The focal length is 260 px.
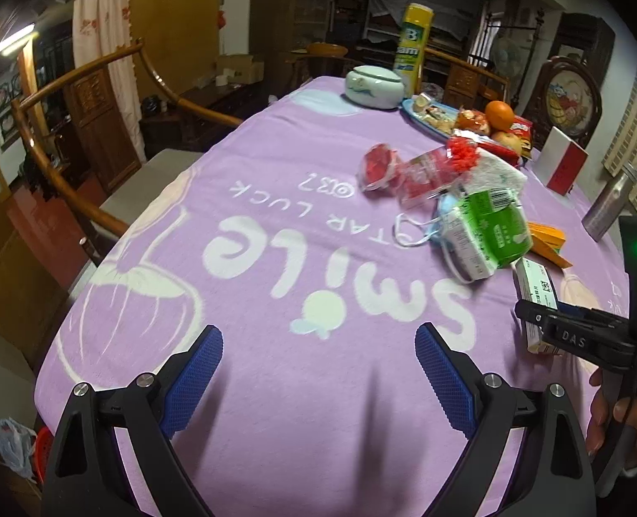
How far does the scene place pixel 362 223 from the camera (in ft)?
0.810

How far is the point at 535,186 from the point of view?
0.395m

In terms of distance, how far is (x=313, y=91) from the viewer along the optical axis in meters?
0.513

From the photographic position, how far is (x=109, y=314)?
0.148 metres

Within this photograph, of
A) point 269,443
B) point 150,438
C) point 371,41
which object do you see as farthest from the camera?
point 371,41

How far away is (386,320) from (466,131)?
0.920ft

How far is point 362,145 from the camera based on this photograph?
352 mm

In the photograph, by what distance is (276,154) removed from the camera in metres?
0.306

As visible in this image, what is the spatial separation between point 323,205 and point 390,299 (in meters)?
0.118

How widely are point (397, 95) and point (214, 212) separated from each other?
48.3 centimetres

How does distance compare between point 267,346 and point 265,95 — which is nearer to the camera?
point 267,346

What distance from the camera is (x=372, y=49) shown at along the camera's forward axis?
266.7cm

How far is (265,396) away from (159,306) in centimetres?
10.3

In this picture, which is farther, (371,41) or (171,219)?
(371,41)

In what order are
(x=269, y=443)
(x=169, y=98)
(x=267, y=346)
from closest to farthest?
(x=269, y=443) < (x=267, y=346) < (x=169, y=98)

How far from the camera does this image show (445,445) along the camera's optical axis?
0.408 ft

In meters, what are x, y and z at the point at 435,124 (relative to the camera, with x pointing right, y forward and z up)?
(0.233, 0.423, 0.267)

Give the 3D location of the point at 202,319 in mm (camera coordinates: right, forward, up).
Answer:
(-83, 167, -44)

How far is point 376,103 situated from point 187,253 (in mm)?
486

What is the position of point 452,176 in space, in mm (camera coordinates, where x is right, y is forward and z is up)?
(145, 242, 89)

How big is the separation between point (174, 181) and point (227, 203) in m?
0.080

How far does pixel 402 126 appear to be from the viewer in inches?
17.04
